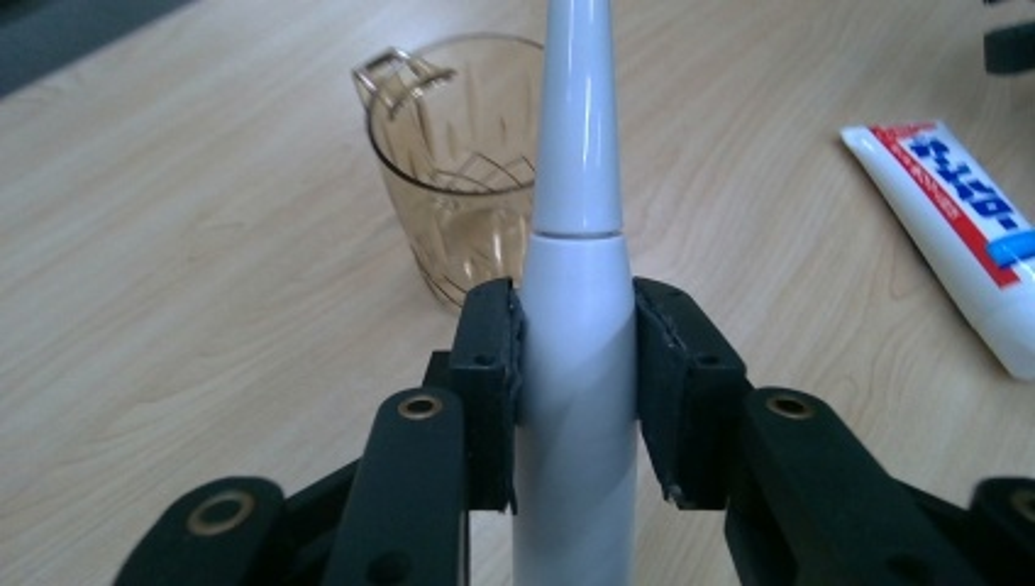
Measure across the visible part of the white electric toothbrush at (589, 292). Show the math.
True size ≈ 1.9 cm
Edges: (520, 291), (630, 294)
Apparent size = √((630 - 520)² + (294 - 291)²) = 110 px
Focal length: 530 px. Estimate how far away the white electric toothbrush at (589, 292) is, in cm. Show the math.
Depth = focal length · true size / apparent size = 530 · 1.9 / 110 = 9.2 cm
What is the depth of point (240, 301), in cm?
25.8
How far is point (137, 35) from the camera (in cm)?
35.6
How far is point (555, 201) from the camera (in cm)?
9.0
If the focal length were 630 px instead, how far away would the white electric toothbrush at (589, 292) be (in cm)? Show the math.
Depth = focal length · true size / apparent size = 630 · 1.9 / 110 = 10.9 cm
